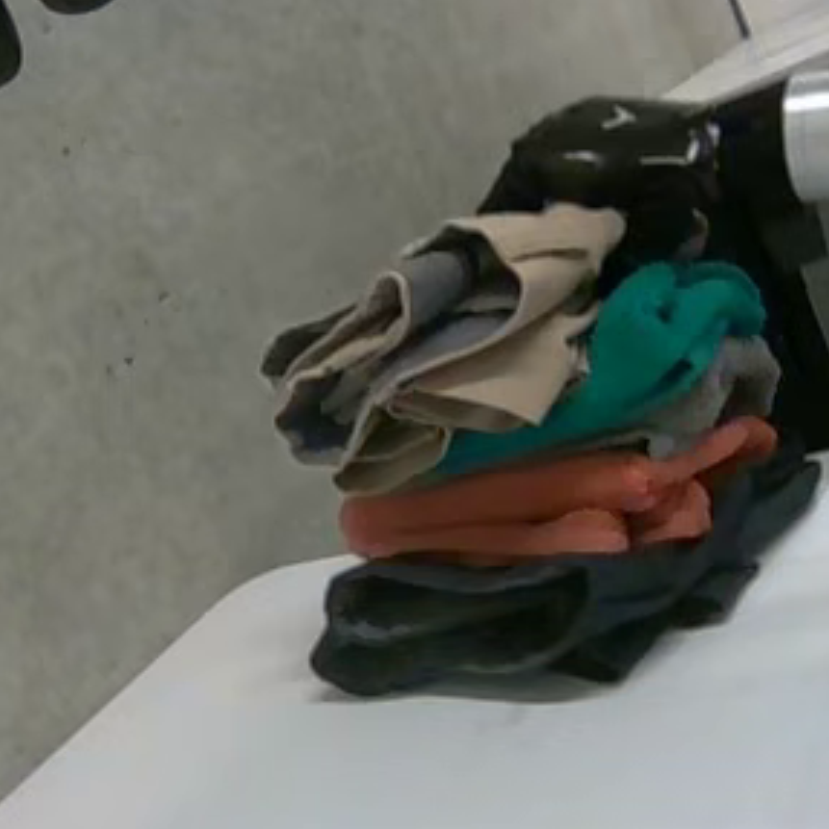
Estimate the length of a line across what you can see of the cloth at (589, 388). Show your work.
Actual size ≈ 15.9 cm
Edges: (495, 464), (739, 269)
Size in the image = √((739 − 495)² + (464 − 269)²) = 312 px
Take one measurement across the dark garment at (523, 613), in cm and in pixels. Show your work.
Actual size ≈ 24.9 cm
Edges: (312, 667), (757, 554)
Size in the image = √((757 − 312)² + (667 − 554)²) = 459 px
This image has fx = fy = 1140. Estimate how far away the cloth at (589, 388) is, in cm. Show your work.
Distance from the camera = focal length × actual size / size in the image = 1140 × 15.9 / 312 = 58.1 cm
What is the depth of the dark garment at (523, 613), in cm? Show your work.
Distance from the camera = focal length × actual size / size in the image = 1140 × 24.9 / 459 = 61.8 cm
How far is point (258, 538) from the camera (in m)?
0.993
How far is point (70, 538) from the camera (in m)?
0.841
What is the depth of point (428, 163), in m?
1.375
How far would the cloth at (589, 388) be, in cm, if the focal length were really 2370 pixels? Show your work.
Distance from the camera = focal length × actual size / size in the image = 2370 × 15.9 / 312 = 120.8 cm
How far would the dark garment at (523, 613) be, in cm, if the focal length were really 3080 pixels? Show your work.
Distance from the camera = focal length × actual size / size in the image = 3080 × 24.9 / 459 = 167.1 cm
